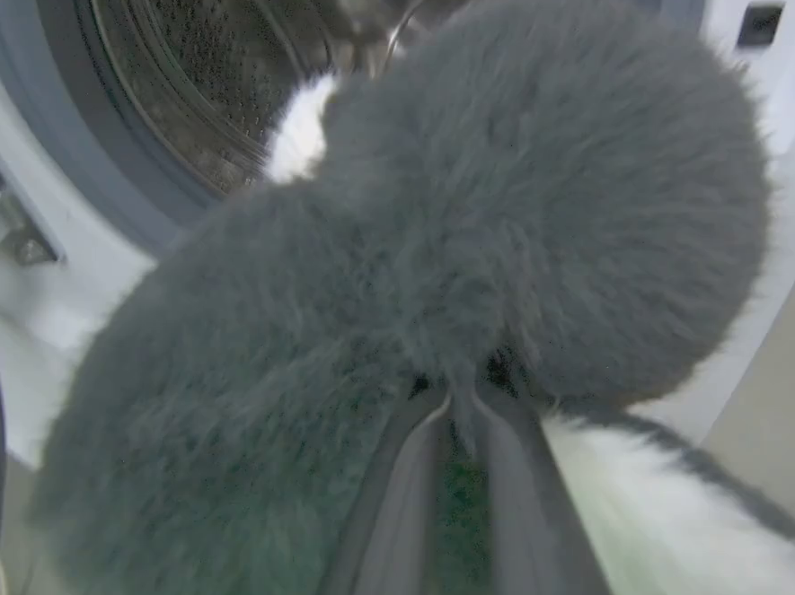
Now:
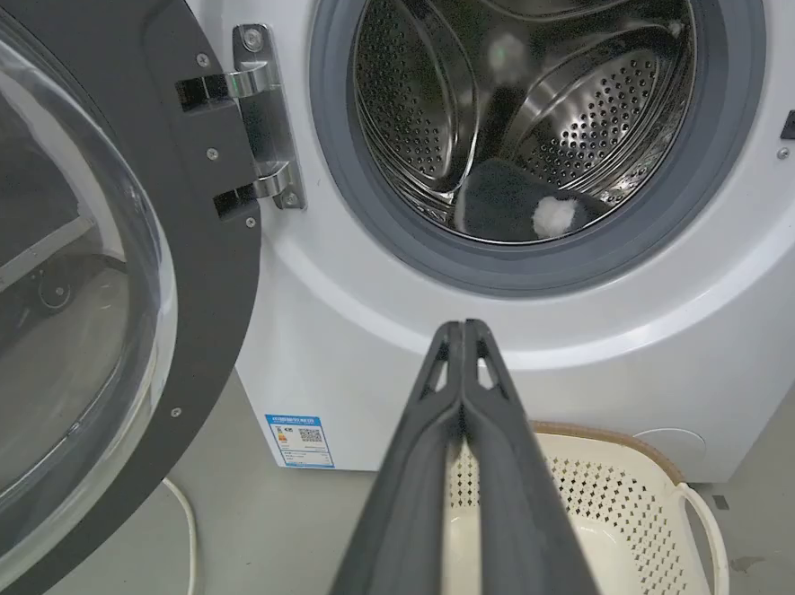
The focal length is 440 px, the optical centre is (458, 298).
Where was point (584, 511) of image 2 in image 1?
hidden
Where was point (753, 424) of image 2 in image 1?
[721, 393]
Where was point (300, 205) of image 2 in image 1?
[52, 255]
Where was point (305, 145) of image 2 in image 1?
[23, 161]
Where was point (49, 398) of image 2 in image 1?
out of view
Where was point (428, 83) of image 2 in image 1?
[262, 39]
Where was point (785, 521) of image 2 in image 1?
[761, 477]
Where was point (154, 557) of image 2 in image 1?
out of view
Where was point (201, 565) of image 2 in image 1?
out of view
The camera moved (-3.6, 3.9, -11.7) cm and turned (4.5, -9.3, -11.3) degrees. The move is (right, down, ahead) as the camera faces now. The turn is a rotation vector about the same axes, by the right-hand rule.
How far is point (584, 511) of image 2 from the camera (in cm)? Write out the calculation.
Same point in image 1: hidden, so can't triangulate
Depth by eye: about 54.5 cm
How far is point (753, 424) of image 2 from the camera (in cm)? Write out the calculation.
Same point in image 1: (721, 393)
Lens distortion: small
Without the rotation = (721, 393) rotated by (-4.5, 9.3, 11.3) degrees = (806, 509)
Disparity in y = 509 - 424 = 85 px
Pixels from centre = 509 - 298 = 211 px
Depth = (focal length * move down - pixels from centre * move ahead) / disparity = (440 * 3.9 - 211 * (-11.7)) / 85 = (1716 - (-2468.7)) / 85 = 4184.7 / 85 = 49.2 cm
